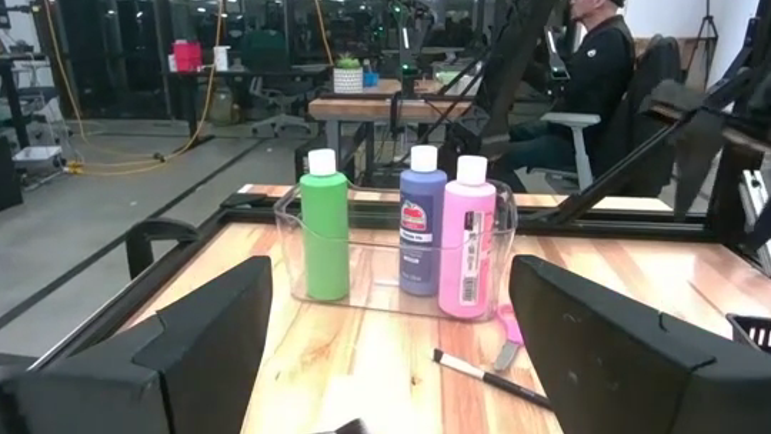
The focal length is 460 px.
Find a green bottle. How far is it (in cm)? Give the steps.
Location: (323, 183)
Edges: (323, 149), (325, 300)
Apparent size = sqrt((325 - 323)^2 + (300 - 149)^2) = 151 px
Physical size ≈ 16.7 cm
Distance from the camera = focal length * physical size / apparent size = 460 * 16.7 / 151 = 50.9 cm
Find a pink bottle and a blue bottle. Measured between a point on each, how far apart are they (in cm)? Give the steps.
Pink bottle: pixel (470, 197), depth ≈ 43.7 cm
Blue bottle: pixel (421, 179), depth ≈ 47.1 cm
Gap in the image plane ≈ 4.5 cm
Depth gap = 47.1 - 43.7 = 3.4 cm
Straight-line distance = sqrt(gap in the image plane^2 + depth gap^2) = sqrt(4.5^2 + 3.4^2) = 5.6 cm
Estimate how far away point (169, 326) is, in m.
0.07
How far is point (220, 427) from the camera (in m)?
0.07
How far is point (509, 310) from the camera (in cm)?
49.4
